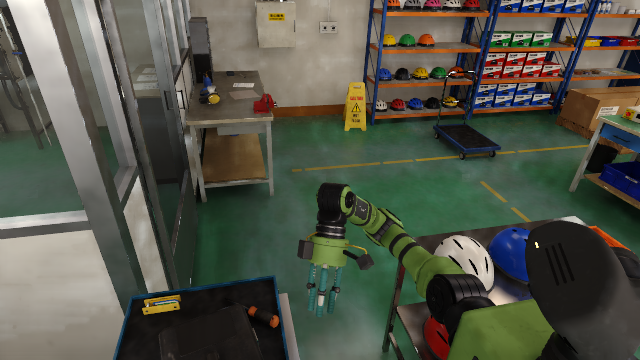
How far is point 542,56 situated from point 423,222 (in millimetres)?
3790

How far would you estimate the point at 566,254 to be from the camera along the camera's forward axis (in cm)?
42.9

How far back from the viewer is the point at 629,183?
3.202 meters

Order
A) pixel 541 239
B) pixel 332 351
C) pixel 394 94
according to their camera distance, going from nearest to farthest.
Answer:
1. pixel 541 239
2. pixel 332 351
3. pixel 394 94

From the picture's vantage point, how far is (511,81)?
518.5 cm

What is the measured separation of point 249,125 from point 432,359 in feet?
7.173

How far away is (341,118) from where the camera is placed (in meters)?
5.243

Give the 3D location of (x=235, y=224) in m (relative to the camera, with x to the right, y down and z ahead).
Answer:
(-0.715, 0.377, 3.017)

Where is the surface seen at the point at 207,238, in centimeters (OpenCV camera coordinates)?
(-90.0, 46.8, 285.2)

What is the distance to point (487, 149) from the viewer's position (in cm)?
412.2

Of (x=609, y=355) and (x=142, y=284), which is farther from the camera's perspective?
(x=142, y=284)

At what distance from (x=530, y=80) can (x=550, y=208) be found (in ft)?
8.920

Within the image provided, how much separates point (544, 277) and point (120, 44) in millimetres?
1525

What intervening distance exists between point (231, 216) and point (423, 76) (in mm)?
3354

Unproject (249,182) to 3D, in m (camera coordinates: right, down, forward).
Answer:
(-0.650, 0.023, 3.288)

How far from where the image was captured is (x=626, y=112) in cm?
314.2

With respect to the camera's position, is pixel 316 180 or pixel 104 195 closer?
pixel 104 195

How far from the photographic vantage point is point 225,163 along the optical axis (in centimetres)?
352.4

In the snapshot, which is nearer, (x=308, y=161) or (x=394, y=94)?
(x=308, y=161)

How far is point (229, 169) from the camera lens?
3.422 m

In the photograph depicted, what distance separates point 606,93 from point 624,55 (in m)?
1.819

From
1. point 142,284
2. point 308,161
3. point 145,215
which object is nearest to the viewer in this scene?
point 142,284

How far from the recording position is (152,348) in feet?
3.251
